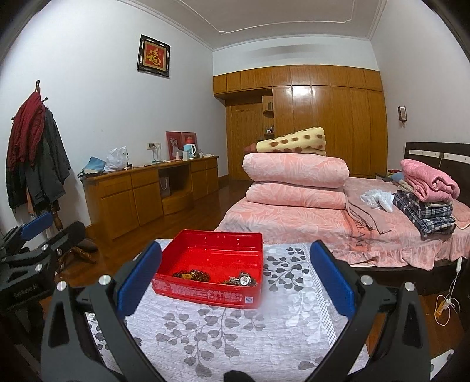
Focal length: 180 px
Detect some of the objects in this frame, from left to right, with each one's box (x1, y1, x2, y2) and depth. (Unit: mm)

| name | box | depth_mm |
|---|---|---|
| wooden cabinet | [101, 190, 139, 240] | 1474 |
| white plastic bag | [104, 146, 127, 172] | 1496 |
| wooden cabinet | [133, 183, 163, 226] | 1802 |
| framed red picture | [137, 35, 170, 77] | 1959 |
| red plastic box | [152, 230, 263, 309] | 519 |
| framed red picture | [166, 131, 184, 160] | 2734 |
| framed red picture | [181, 132, 199, 149] | 3117 |
| wooden cabinet | [191, 169, 208, 200] | 2663 |
| wooden cabinet | [213, 74, 227, 94] | 3479 |
| wooden cabinet | [226, 71, 241, 92] | 3375 |
| wooden cabinet | [240, 70, 256, 90] | 3232 |
| folded pink blanket | [243, 153, 349, 188] | 974 |
| folded pink blanket | [246, 182, 346, 210] | 1063 |
| white plastic bag | [360, 189, 394, 213] | 889 |

